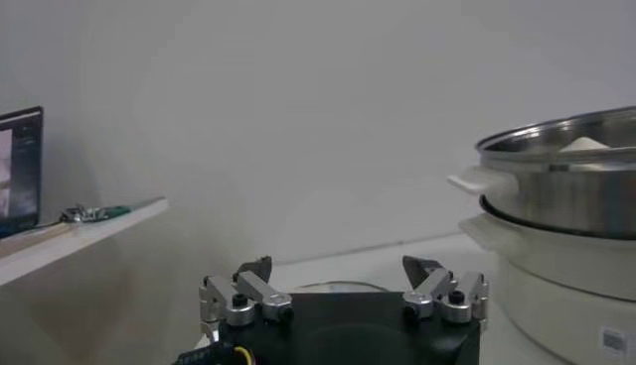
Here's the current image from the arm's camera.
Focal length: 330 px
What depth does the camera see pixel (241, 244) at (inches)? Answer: 29.6 in
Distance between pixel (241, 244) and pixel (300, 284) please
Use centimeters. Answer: 19.9 cm
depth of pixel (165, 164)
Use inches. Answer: 28.8 in
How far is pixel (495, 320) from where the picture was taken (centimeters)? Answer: 40.4 cm
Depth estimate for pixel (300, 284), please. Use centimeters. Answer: 62.3 cm
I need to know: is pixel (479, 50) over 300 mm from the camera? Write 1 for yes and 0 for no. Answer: 1
